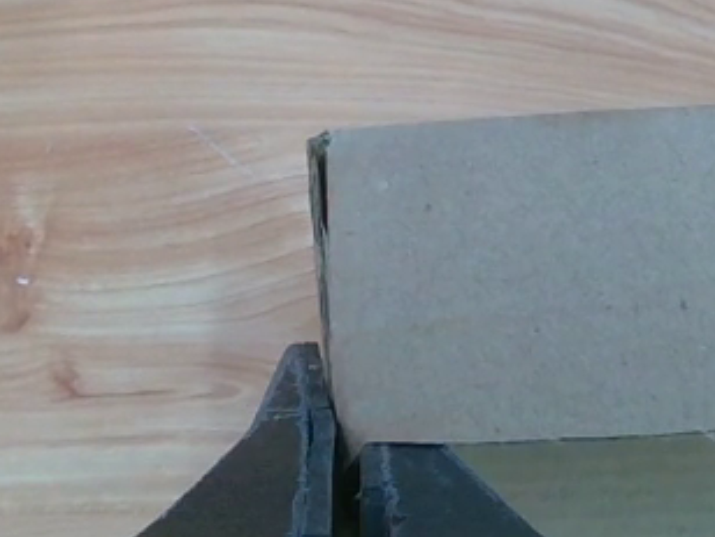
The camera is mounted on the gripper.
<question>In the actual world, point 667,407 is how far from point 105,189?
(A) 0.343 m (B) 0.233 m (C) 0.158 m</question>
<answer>C</answer>
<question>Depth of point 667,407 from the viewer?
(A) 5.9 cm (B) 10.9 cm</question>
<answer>B</answer>
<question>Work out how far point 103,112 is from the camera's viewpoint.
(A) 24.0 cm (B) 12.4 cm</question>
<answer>A</answer>
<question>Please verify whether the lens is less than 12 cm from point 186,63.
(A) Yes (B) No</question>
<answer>B</answer>
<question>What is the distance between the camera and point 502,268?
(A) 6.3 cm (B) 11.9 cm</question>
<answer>B</answer>
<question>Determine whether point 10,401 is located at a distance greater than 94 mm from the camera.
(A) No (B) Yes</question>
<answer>B</answer>
